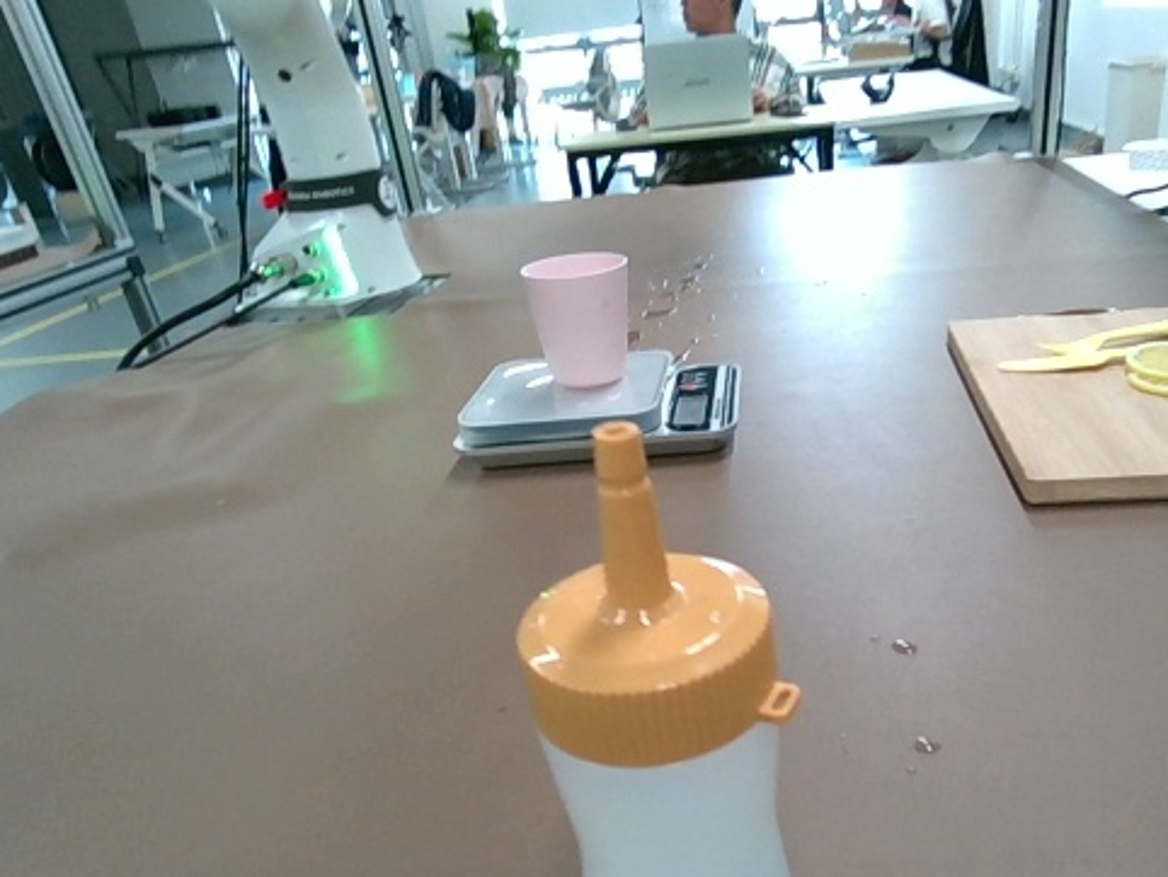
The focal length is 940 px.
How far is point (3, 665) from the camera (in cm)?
50.6
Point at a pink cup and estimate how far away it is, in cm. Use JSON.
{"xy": [577, 291], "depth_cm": 64.2}
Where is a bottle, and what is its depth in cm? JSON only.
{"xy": [648, 650], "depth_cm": 18.0}
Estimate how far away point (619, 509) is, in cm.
17.9
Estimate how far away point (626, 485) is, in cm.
17.7
